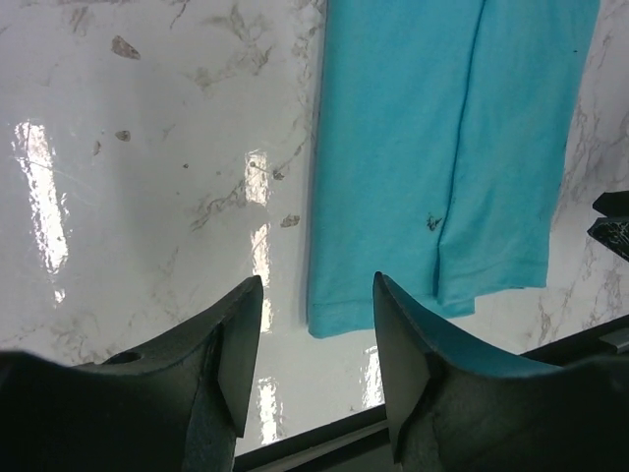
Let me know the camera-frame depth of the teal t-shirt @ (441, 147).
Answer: 233 mm
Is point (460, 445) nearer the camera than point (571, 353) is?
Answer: Yep
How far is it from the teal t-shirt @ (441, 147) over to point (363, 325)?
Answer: 118 mm
